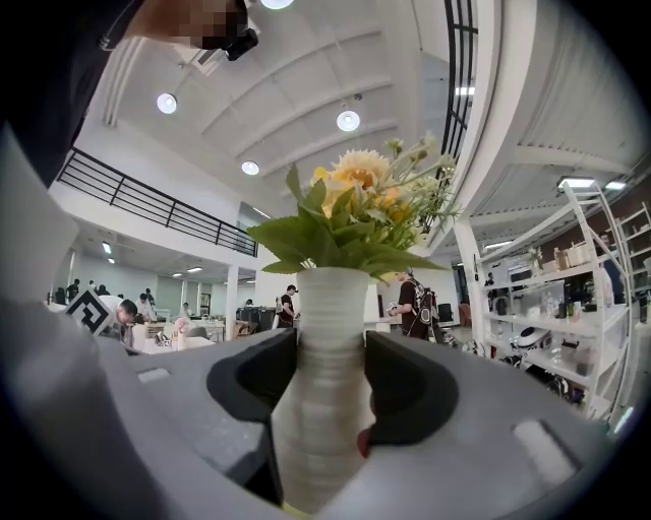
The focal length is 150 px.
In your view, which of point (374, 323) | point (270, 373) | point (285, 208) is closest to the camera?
point (270, 373)

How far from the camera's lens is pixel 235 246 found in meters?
4.566

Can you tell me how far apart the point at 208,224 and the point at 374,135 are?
238.08 inches

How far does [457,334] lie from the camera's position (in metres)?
3.296

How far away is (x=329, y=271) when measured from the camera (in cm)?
10.3

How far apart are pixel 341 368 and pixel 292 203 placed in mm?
7826

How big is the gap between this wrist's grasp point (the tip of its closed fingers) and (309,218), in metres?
0.082

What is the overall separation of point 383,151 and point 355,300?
6543mm

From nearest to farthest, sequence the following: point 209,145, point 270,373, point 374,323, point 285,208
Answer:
point 270,373
point 374,323
point 209,145
point 285,208

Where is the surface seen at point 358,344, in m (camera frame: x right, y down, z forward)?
(0.021, 0.064, 0.102)

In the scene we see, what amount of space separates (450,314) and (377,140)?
655.7 cm

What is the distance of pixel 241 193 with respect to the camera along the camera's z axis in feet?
16.115

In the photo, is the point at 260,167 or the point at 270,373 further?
the point at 260,167

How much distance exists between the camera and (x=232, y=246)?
447.3 cm

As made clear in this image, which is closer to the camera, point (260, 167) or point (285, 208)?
point (260, 167)

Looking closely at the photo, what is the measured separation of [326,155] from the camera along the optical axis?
509.4 cm

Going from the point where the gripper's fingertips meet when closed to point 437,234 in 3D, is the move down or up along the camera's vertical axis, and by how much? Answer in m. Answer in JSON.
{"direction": "up", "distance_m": 0.630}

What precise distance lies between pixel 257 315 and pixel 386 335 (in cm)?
450.8

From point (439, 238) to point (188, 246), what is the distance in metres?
6.296

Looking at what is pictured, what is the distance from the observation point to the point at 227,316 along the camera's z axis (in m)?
3.775

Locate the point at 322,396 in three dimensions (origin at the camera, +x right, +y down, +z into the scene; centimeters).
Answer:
(-0.5, 10.7, 9.3)

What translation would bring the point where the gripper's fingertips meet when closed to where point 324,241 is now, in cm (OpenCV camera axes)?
(0.4, -6.4, 0.3)

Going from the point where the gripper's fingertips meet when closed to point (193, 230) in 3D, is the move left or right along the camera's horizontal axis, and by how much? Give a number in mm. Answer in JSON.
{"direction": "left", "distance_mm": 3632}

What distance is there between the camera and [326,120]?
150.76 inches

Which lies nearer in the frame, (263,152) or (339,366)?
(339,366)

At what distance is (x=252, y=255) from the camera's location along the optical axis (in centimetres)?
507.4

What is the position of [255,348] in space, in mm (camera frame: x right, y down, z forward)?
(-41, 52, 74)
